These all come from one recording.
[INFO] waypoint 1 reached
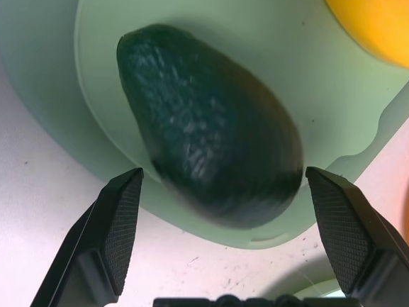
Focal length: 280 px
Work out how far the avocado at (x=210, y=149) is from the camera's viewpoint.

about 10.1cm

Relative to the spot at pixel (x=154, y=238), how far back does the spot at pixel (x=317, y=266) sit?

about 3.7cm

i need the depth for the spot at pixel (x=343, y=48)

about 15.3cm

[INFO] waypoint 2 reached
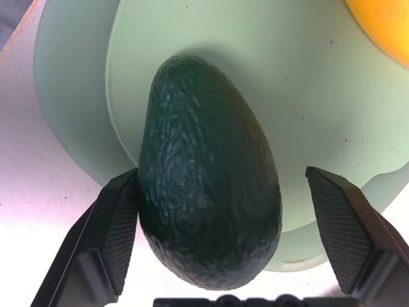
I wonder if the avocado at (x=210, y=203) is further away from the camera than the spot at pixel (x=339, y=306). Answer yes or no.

yes

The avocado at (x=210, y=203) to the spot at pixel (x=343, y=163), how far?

about 10.0cm

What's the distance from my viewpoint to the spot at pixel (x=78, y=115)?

about 13.6cm

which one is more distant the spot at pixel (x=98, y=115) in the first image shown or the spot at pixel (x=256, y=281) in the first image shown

the spot at pixel (x=256, y=281) in the first image shown

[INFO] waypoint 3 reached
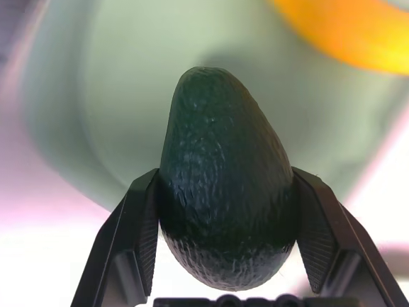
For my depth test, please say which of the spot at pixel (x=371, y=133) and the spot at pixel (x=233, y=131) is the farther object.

the spot at pixel (x=371, y=133)

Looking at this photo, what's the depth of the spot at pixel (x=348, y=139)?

about 18.3cm

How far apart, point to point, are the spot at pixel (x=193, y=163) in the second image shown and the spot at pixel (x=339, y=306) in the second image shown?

about 5.9cm

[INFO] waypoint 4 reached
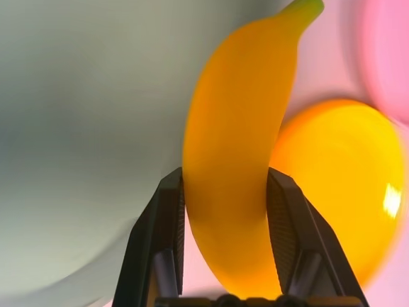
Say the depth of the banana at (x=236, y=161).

about 10.8cm

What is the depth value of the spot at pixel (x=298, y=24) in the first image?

about 14.4cm

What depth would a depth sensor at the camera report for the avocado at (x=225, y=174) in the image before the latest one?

about 9.5cm

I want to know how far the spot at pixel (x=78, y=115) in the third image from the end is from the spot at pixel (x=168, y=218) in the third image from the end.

about 7.4cm

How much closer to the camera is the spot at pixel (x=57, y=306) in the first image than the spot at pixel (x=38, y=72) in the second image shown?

6.5cm

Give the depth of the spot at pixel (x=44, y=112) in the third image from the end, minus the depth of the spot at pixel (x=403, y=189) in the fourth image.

-13.4cm

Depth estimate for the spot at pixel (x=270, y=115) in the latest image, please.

about 10.9cm

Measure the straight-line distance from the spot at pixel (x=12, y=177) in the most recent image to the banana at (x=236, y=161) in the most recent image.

about 12.8cm

